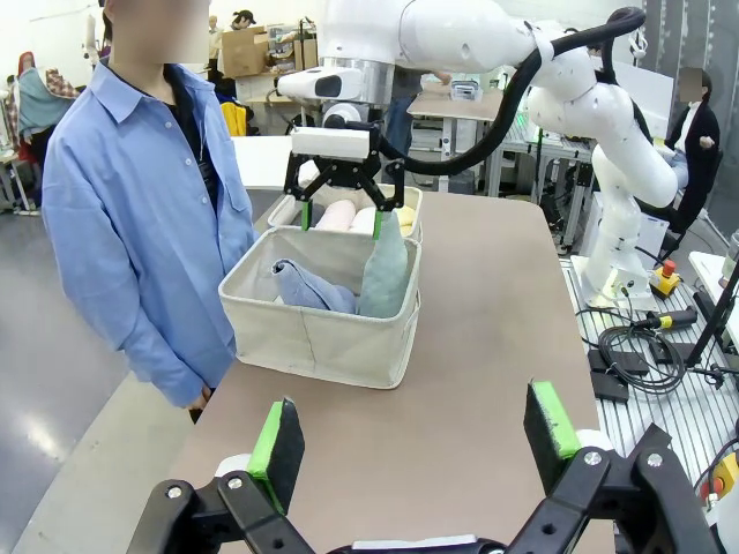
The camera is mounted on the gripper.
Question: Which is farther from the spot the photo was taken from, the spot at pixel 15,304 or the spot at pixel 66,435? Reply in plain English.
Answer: The spot at pixel 15,304 sits farther back.

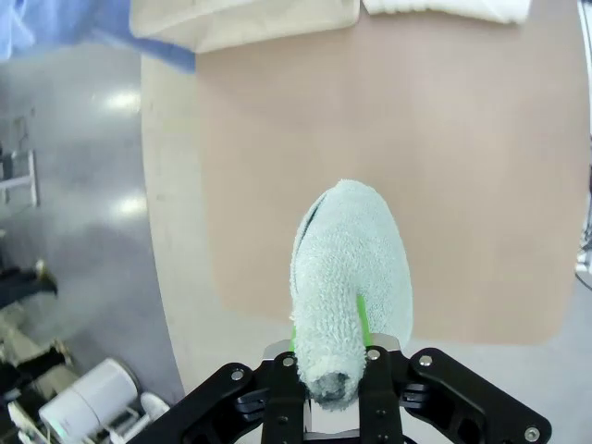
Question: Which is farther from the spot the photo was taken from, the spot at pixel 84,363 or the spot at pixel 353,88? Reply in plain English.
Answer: The spot at pixel 84,363 sits farther back.

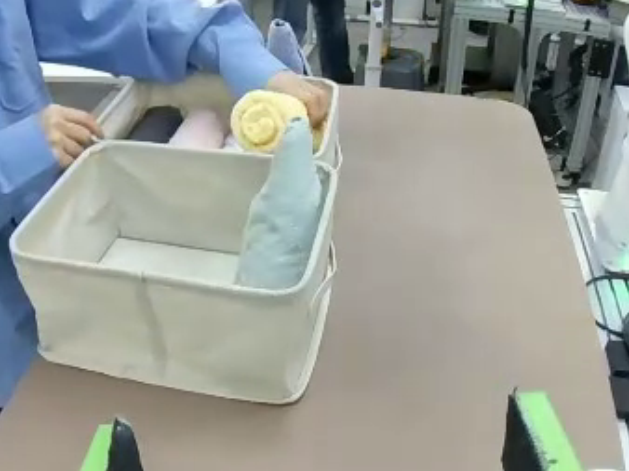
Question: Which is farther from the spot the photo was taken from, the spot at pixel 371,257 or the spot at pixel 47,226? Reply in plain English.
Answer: The spot at pixel 371,257 sits farther back.

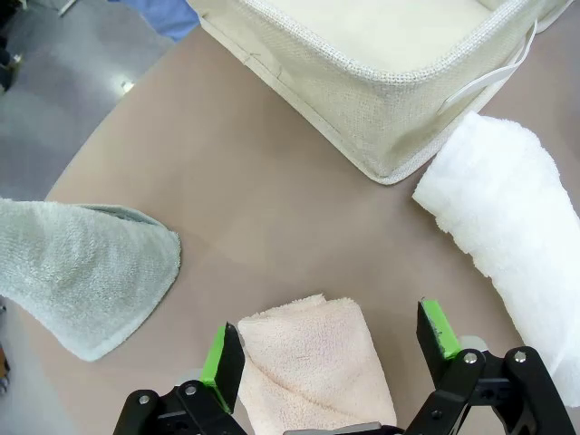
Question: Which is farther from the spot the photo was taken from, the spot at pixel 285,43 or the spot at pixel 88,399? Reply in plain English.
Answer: The spot at pixel 88,399 sits farther back.

